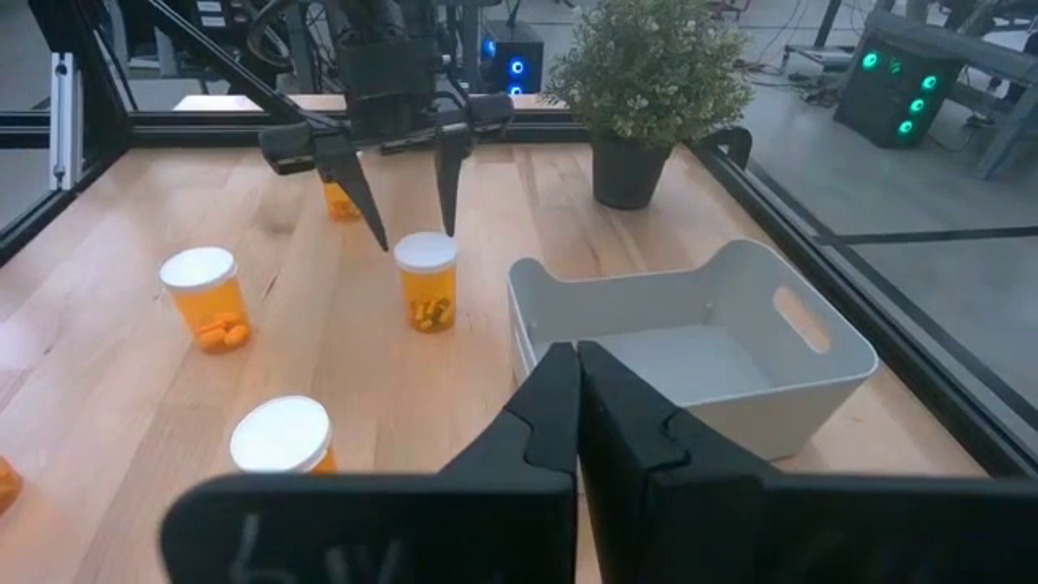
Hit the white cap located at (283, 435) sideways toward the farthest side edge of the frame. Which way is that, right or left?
right
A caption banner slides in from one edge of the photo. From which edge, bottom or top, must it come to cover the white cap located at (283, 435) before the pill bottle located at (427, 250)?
bottom
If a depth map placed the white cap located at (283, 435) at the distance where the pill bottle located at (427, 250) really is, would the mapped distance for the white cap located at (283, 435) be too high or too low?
too high
